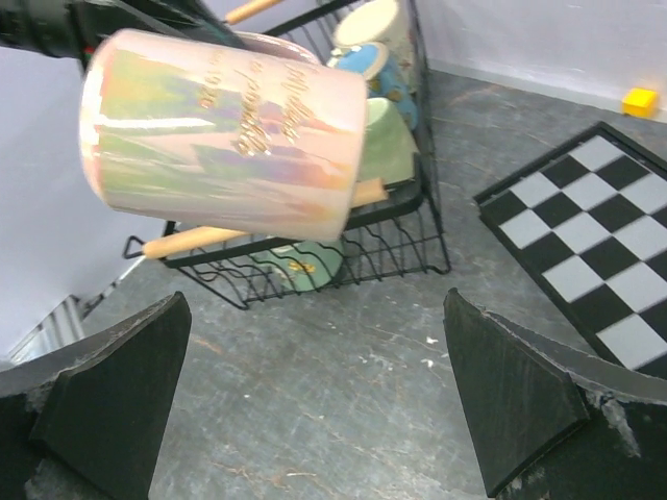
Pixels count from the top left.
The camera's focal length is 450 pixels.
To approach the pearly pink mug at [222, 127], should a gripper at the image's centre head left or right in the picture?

left

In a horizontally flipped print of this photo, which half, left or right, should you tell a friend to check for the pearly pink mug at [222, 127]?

right

